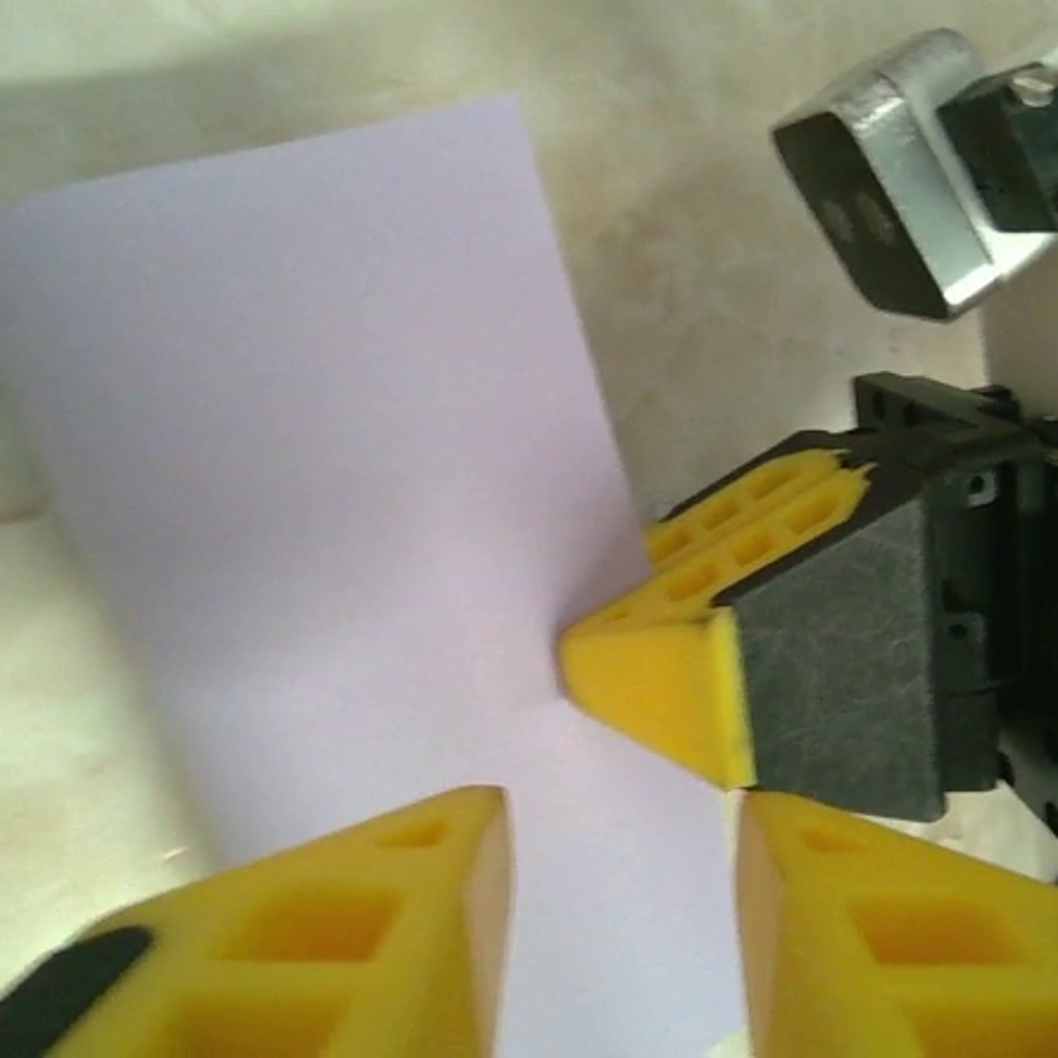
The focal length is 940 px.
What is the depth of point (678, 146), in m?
0.239
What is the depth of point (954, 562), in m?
0.158
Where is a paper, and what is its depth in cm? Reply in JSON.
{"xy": [296, 367], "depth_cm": 14.2}
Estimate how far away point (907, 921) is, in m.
0.072
